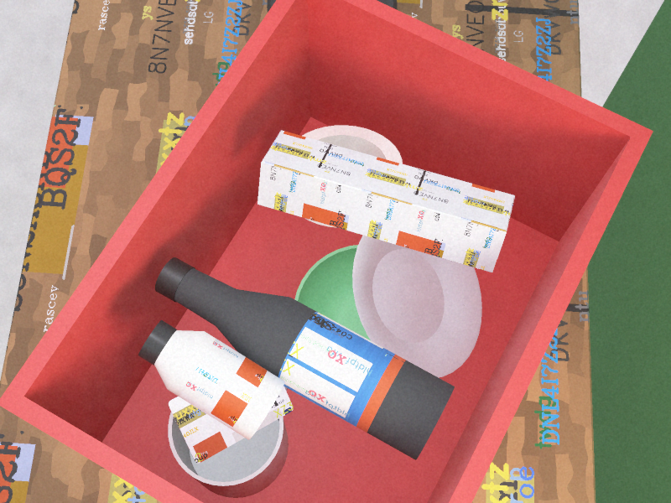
Please report the distance between the lens and the bottle seen at [212, 376]. Answer in mm.
Answer: Roughly 620 mm.
Camera-to-plate seen at [417, 304] range in mm?
Answer: Roughly 779 mm.
What's the range from the camera to the box seen at [385, 200] in mm?
Answer: Roughly 674 mm.
camera-to-spot at pixel [649, 334] minus camera-to-spot at pixel [447, 355] in mm?
Answer: Roughly 273 mm.
Which one is more in the foreground, the spot at pixel [228, 489] or the spot at pixel [535, 290]?
Answer: The spot at pixel [228, 489].
